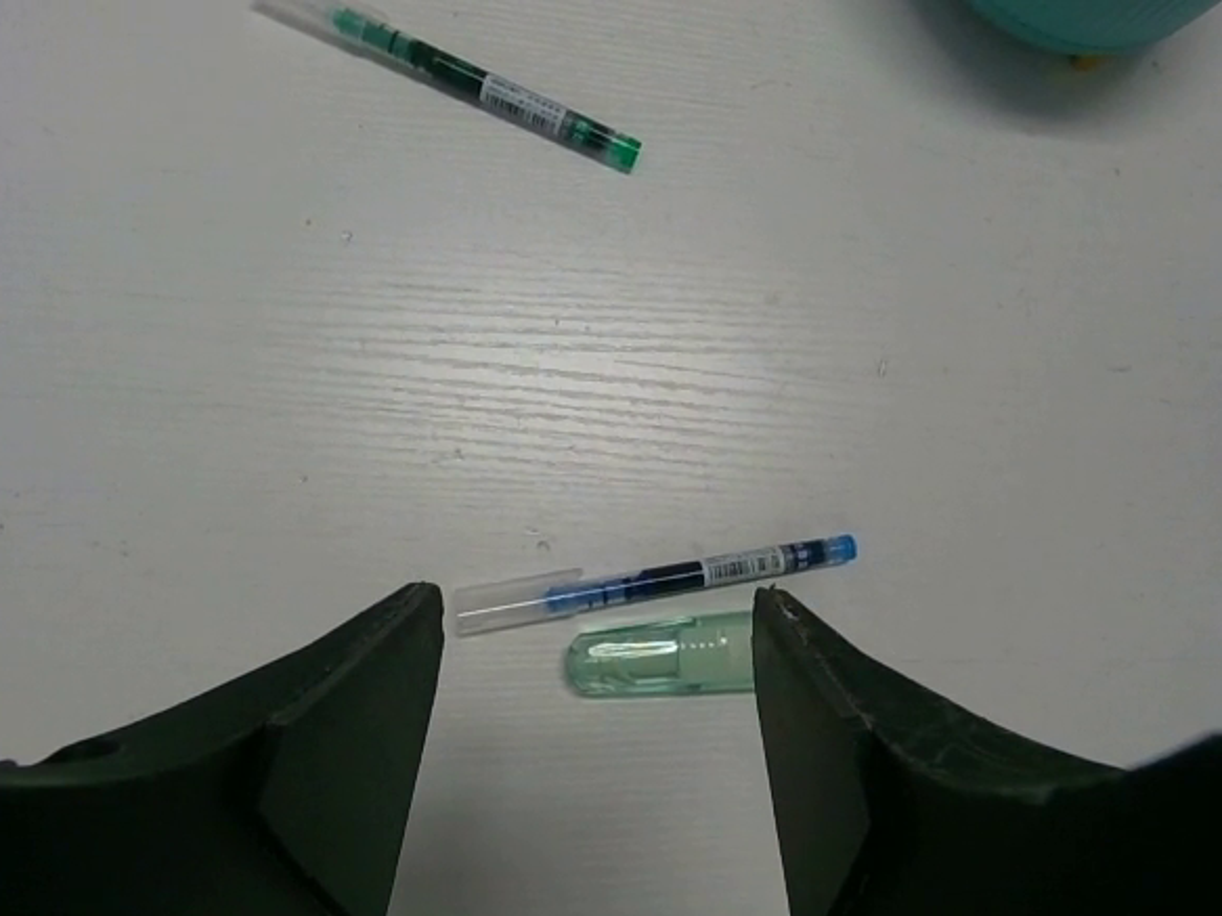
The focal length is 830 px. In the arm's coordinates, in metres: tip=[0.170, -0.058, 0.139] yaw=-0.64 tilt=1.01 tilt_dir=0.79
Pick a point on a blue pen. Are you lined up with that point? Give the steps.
Blue pen: at (558, 596)
Spot straight below the gripper: (529, 604)
Error right in the image ≈ 0.009 m
Error up in the image ≈ 0.003 m
Image right, in the arm's axes = (cos(yaw), sin(yaw)) = (cos(-0.64), sin(-0.64)) = (0.802, -0.597)
Image up, in the arm's axes = (-sin(yaw), cos(yaw)) = (0.597, 0.802)
Move = error right · image right + error up · image up = 0.009 · (0.802, -0.597) + 0.003 · (0.597, 0.802) = (0.009, -0.003) m
New position = tip + move = (0.170, -0.058) + (0.009, -0.003) = (0.179, -0.061) m
Length of the move = √(0.009² + (-0.003)²) = 0.009 m
Lined up (within 0.02 m)? 0.009 < 0.02, so yes
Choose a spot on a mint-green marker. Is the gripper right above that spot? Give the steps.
Mint-green marker: at (604, 145)
Spot straight below the gripper: (529, 604)
Error right in the image ≈ 0.024 m
Error up in the image ≈ 0.162 m
Image right, in the arm's axes = (cos(yaw), sin(yaw)) = (cos(-0.64), sin(-0.64)) = (0.802, -0.597)
Image up, in the arm's axes = (-sin(yaw), cos(yaw)) = (0.597, 0.802)
Move = error right · image right + error up · image up = 0.024 · (0.802, -0.597) + 0.162 · (0.597, 0.802) = (0.116, 0.116) m
New position = tip + move = (0.170, -0.058) + (0.116, 0.116) = (0.286, 0.058) m
Length of the move = √(0.116² + 0.116²) = 0.164 m
Lined up (within 0.02 m)? 0.164 ≥ 0.02, so no
